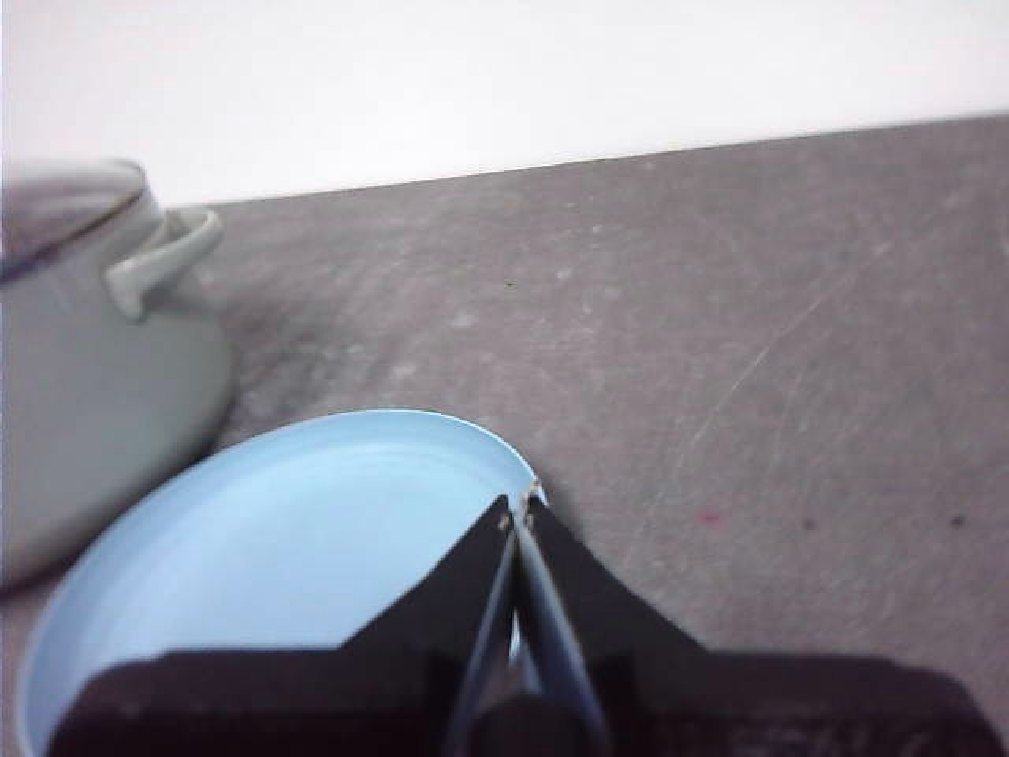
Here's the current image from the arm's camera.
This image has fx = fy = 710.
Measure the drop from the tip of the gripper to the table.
The drop is 125 mm.
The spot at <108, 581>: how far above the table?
It's 17 mm up.
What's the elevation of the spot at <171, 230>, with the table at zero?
Its height is 119 mm.
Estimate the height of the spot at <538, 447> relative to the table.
Its height is 0 mm.
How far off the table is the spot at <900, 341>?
It's 0 mm up.
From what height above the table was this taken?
It's 217 mm up.
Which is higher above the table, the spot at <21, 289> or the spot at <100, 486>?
It's the spot at <21, 289>.
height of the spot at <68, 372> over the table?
It's 93 mm up.
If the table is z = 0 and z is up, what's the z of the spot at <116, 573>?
Its height is 16 mm.
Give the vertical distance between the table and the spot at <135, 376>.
Its height is 75 mm.
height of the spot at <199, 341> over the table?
It's 67 mm up.
